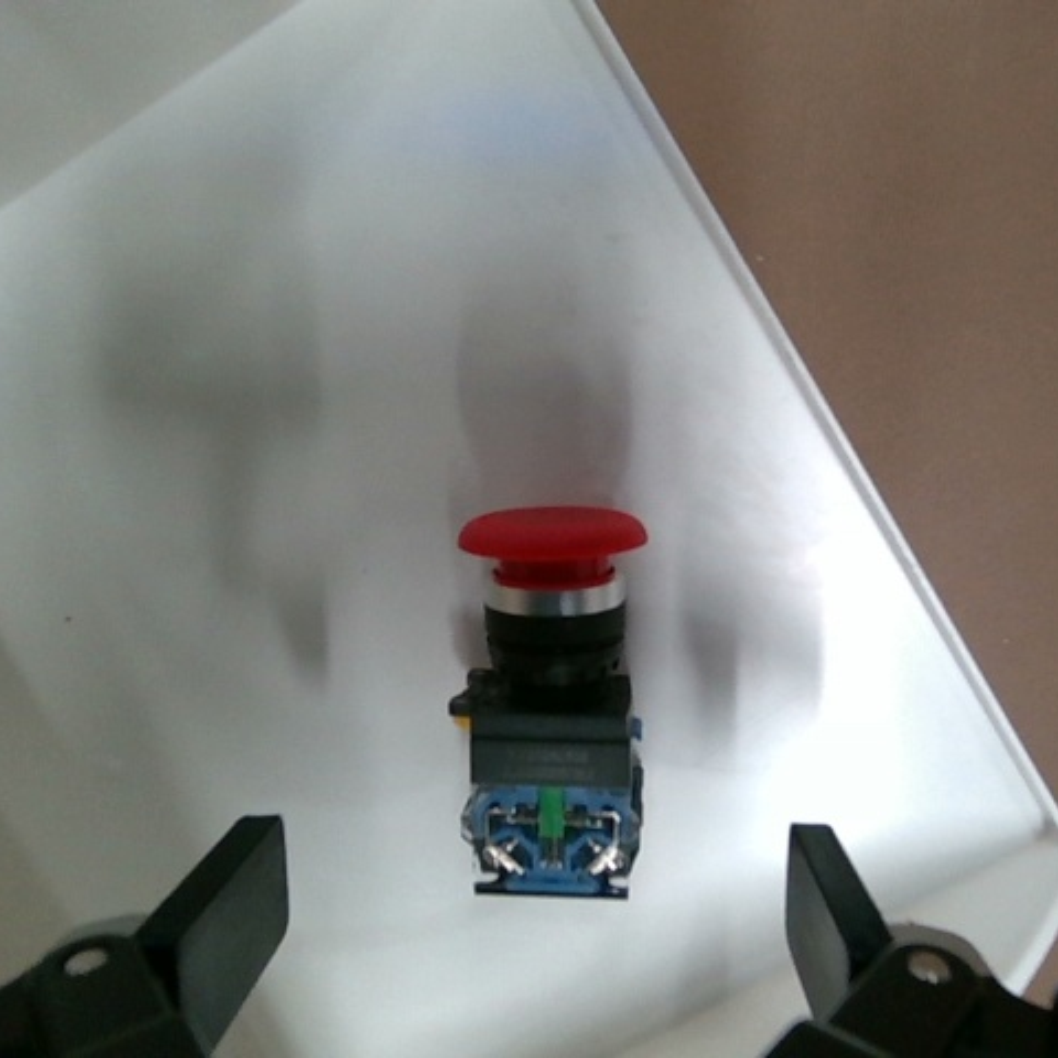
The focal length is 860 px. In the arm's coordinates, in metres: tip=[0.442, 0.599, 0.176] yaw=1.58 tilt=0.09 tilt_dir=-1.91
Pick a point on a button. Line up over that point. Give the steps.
Button: at (552, 706)
Spot straight below the gripper: (551, 820)
Gap right in the image ≈ 0.001 m
Gap up in the image ≈ 0.024 m
Image right, in the arm's axes = (cos(yaw), sin(yaw)) = (cos(1.58), sin(1.58)) = (-0.009, 1.000)
Image up, in the arm's axes = (-sin(yaw), cos(yaw)) = (-1.000, -0.009)
Move = gap right × image right + gap up × image up = 0.001 × (-0.009, 1.000) + 0.024 × (-1.000, -0.009) = (-0.024, 0.001) m
New position = tip + move = (0.442, 0.599) + (-0.024, 0.001) = (0.418, 0.600) m
Length of the move = √((-0.024)² + 0.001²) = 0.024 m
Already lined up (within 0.02 m)? 0.024 ≥ 0.02, so no
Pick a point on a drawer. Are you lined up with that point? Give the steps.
Drawer: at (155, 441)
Spot straight below the gripper: (551, 820)
Gap right in the image ≈ -0.097 m
Gap up in the image ≈ 0.079 m
Image right, in the arm's axes = (cos(yaw), sin(yaw)) = (cos(1.58), sin(1.58)) = (-0.009, 1.000)
Image up, in the arm's axes = (-sin(yaw), cos(yaw)) = (-1.000, -0.009)
Move = gap right × image right + gap up × image up = -0.097 × (-0.009, 1.000) + 0.079 × (-1.000, -0.009) = (-0.078, -0.098) m
New position = tip + move = (0.442, 0.599) + (-0.078, -0.098) = (0.364, 0.501) m
Length of the move = √((-0.078)² + (-0.098)²) = 0.125 m
Lined up (within 0.02 m)? 0.125 ≥ 0.02, so no
